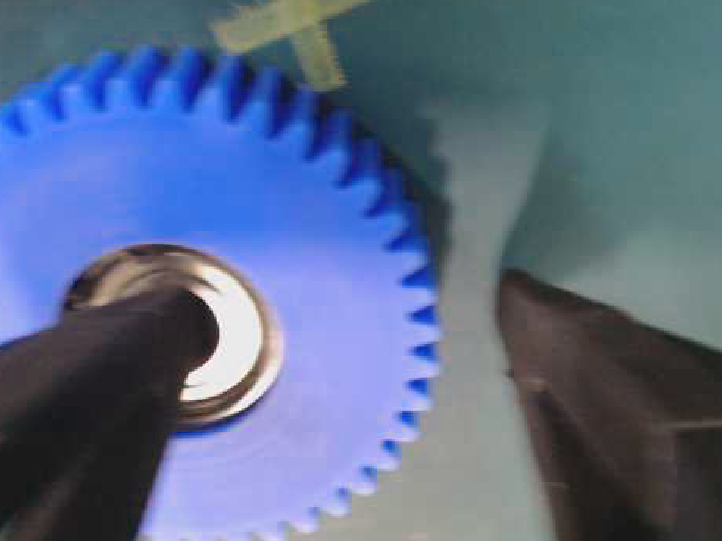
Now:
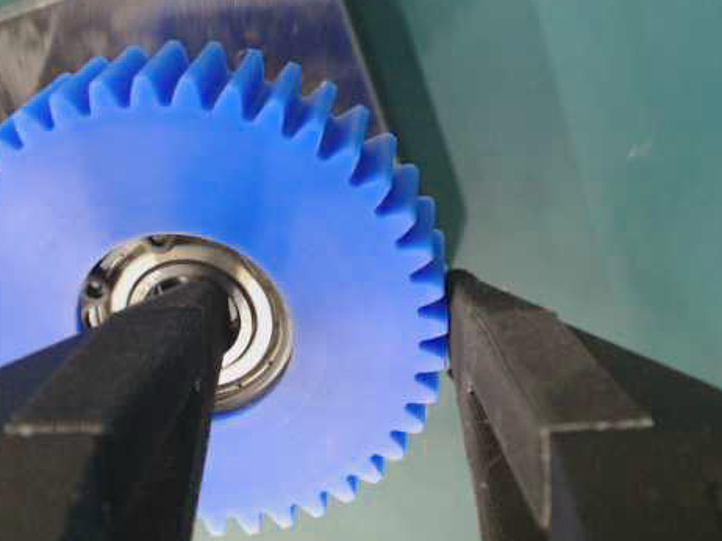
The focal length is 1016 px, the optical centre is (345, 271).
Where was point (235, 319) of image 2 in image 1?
moved
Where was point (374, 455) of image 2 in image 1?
moved
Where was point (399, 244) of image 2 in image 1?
moved
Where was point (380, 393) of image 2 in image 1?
moved
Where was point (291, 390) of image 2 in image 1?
moved
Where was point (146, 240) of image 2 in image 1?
moved
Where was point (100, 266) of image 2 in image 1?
moved
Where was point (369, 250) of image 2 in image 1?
moved
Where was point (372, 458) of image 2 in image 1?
moved
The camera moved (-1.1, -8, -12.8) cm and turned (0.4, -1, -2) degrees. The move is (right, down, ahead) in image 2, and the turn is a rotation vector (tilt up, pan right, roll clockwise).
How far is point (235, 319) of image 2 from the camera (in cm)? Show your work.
Match in image 1: it moved, so can't triangulate
Depth ≈ 16.0 cm
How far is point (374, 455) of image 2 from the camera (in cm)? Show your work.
Match in image 1: it moved, so can't triangulate
Depth ≈ 16.8 cm
